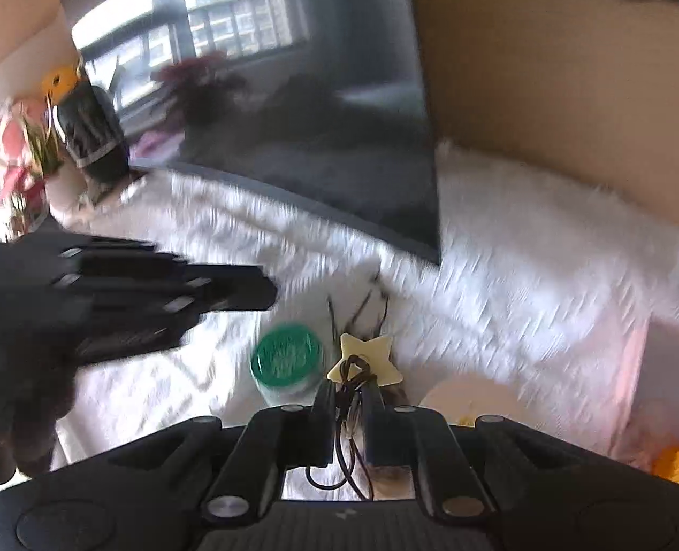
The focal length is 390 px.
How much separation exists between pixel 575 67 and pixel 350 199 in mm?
230

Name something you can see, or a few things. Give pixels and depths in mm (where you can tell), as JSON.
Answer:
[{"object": "thin dark cord", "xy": [349, 432]}, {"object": "green-lidded jar", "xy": [286, 356]}, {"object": "white furry cover", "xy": [527, 277], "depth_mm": 343}, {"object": "black screen", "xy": [318, 111], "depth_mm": 304}, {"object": "pale yellow star charm", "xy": [369, 355]}]

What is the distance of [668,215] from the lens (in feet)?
0.885

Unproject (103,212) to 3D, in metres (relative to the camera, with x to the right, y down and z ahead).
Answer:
(-0.472, -0.133, 0.698)

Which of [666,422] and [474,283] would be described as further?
[474,283]

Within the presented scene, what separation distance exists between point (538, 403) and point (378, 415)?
274 millimetres

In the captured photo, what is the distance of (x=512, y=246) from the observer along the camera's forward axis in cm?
35.1

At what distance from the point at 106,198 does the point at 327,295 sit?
2.090 feet

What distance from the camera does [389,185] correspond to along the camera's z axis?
1.009 feet

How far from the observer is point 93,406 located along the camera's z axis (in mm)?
438

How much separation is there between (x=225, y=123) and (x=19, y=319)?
359 mm

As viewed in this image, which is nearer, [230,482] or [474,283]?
[230,482]

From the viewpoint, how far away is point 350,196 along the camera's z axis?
350 millimetres

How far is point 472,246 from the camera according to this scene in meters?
0.382

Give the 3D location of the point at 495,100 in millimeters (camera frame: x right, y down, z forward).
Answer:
(143, -166, 329)

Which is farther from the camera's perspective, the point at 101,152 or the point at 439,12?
the point at 101,152

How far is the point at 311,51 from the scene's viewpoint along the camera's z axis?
0.872 ft

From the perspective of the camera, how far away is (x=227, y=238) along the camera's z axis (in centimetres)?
49.7
